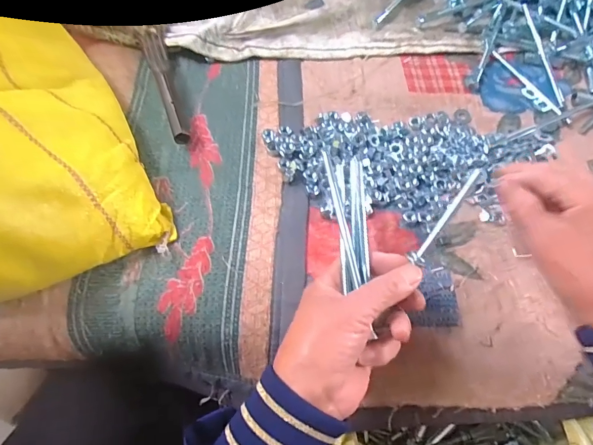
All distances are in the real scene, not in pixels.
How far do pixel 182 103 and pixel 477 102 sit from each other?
1.085ft

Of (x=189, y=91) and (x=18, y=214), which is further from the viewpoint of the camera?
(x=189, y=91)

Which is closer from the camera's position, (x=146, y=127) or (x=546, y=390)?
(x=546, y=390)

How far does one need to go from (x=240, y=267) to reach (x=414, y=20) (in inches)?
16.11

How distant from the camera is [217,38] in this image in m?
0.472

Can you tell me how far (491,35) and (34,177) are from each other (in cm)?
52.1

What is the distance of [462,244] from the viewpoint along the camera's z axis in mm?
367

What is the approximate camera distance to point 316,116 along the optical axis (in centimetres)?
44.2

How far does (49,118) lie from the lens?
31.9cm

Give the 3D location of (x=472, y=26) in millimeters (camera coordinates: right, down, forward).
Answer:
(228, -254, 515)

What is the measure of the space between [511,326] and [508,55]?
35.0 cm

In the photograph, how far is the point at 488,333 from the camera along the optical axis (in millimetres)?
324

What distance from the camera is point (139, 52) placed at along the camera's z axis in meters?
0.472

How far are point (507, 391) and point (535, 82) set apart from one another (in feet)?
1.141

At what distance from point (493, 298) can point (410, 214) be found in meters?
0.101

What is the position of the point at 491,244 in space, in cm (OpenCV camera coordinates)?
(17.9, 2.0, 36.6)

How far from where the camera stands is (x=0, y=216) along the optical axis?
10.84 inches

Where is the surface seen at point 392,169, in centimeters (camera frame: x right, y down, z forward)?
(9.6, -5.3, 39.6)

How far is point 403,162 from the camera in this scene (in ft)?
1.318

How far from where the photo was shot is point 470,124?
440mm

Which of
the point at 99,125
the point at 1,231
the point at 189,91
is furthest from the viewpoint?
the point at 189,91

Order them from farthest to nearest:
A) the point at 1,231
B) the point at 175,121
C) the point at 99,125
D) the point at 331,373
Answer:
1. the point at 175,121
2. the point at 99,125
3. the point at 1,231
4. the point at 331,373

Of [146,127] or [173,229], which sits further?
[146,127]
